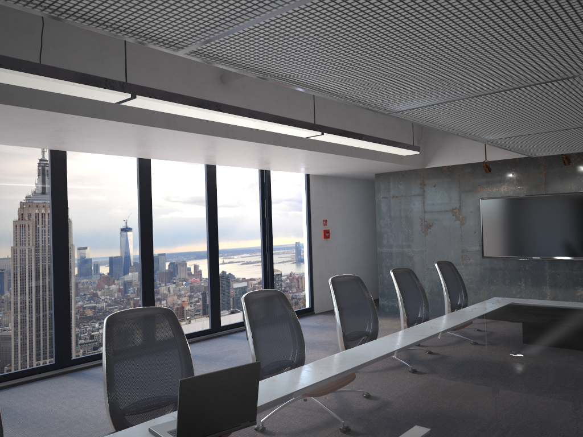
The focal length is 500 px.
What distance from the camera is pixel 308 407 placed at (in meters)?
2.34

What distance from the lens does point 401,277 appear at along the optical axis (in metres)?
4.71

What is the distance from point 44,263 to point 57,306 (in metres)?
0.52

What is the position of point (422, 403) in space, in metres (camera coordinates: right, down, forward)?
(0.61, 0.86, 2.33)

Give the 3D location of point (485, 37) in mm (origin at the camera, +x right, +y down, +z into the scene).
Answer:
(779, -724, 2022)

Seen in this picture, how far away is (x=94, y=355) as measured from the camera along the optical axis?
20.1 feet

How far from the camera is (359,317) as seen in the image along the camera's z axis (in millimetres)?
4154

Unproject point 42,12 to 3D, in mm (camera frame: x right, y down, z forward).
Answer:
(-796, -661, 1618)

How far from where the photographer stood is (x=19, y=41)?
375 cm

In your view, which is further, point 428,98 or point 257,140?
point 257,140

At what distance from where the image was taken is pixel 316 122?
644cm

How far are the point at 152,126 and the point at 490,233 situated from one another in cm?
555

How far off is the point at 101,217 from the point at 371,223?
6121mm

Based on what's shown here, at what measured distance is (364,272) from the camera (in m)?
10.5

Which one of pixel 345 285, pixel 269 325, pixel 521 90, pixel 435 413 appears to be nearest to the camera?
pixel 435 413

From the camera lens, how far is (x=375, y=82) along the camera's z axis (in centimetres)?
261

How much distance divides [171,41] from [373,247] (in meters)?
9.27

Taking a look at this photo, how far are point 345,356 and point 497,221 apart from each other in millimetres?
5450

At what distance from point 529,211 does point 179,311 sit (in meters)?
5.31

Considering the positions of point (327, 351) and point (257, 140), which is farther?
point (327, 351)

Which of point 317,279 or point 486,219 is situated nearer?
point 486,219

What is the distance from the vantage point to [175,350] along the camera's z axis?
2747 mm

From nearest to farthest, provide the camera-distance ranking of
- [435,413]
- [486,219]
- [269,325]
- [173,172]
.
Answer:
[435,413], [269,325], [173,172], [486,219]
